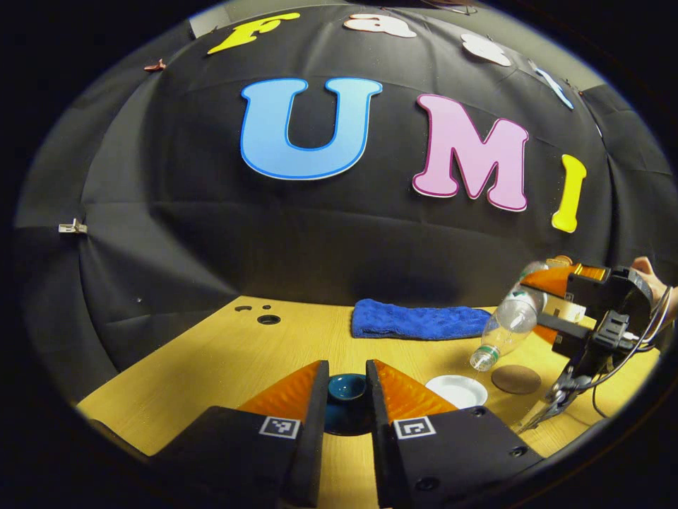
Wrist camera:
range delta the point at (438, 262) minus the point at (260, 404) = 0.464m
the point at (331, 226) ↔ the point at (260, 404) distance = 0.462m
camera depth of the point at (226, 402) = 0.208m
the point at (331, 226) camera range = 0.516m
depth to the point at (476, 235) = 0.510m
